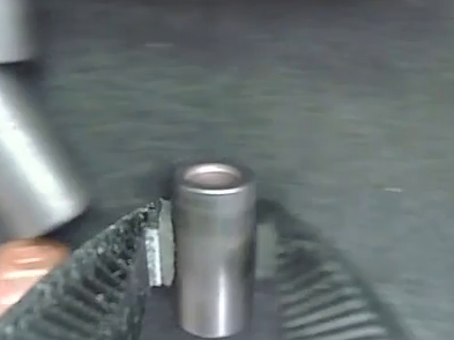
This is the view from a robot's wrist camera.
The picture puts the grey sleeve at a depth of 0.107 m.
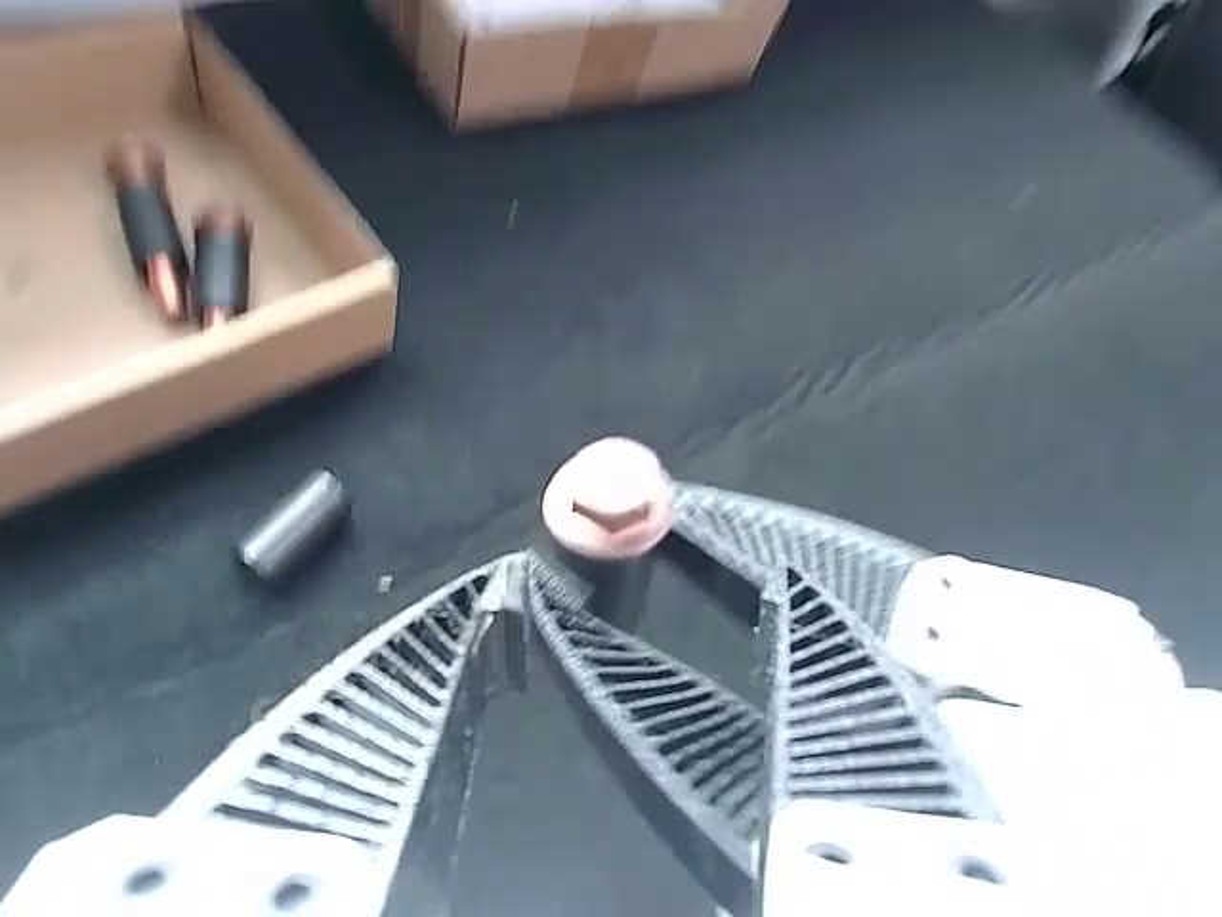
The picture puts the loose grey sleeve at a depth of 0.264 m.
